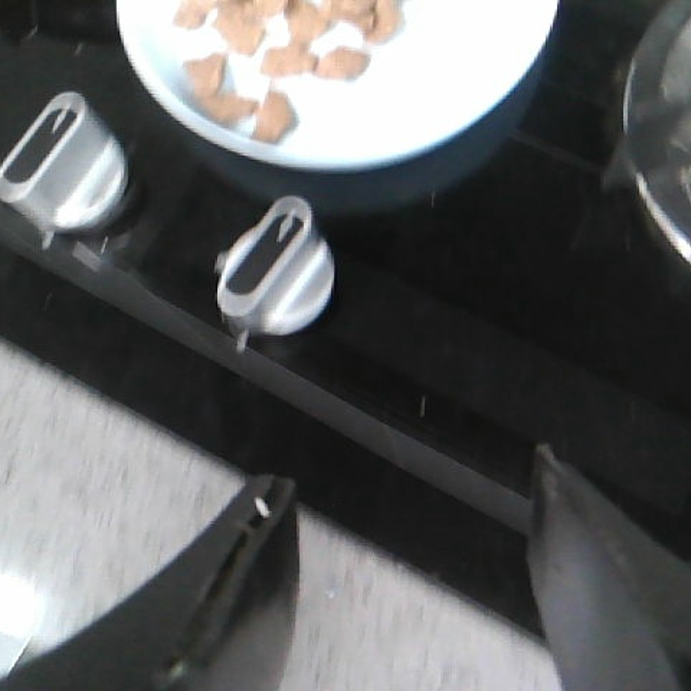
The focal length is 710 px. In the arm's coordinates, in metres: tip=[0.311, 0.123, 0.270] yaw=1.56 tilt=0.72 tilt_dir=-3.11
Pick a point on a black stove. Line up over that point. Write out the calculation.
Black stove: pixel (514, 310)
Where the gripper would land: (430, 561)
Error right in the image ≈ 0.036 m
Error up in the image ≈ 0.092 m
Image right, in the arm's axes = (cos(yaw), sin(yaw)) = (cos(1.56), sin(1.56)) = (0.011, 1.000)
Image up, in the arm's axes = (-sin(yaw), cos(yaw)) = (-1.000, 0.011)
Move = error right × image right + error up × image up = 0.036 × (0.011, 1.000) + 0.092 × (-1.000, 0.011) = (-0.092, 0.037) m
Target = tip + move = (0.311, 0.123) + (-0.092, 0.037) = (0.219, 0.160) m
Length of the move = √((-0.092)² + 0.037²) = 0.099 m
Lined up before moving (within 0.02 m)? 0.099 ≥ 0.02, so no
